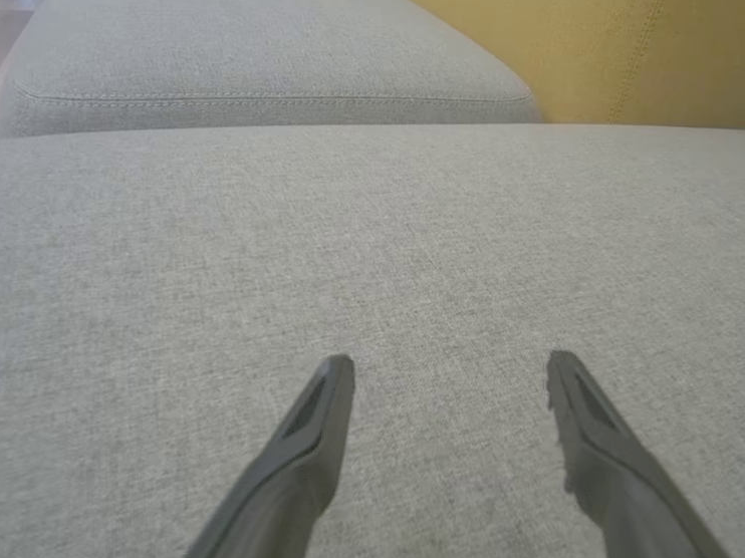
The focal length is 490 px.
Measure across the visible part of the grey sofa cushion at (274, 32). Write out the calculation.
Actual span ~ 49.0 cm
Edge pixels: (19, 40), (452, 28)
Span in pixels = sqrt((452 - 19)**2 + (40 - 28)**2) = 433 px
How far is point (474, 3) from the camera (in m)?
0.754
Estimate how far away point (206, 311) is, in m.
0.158
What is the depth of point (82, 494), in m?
0.111
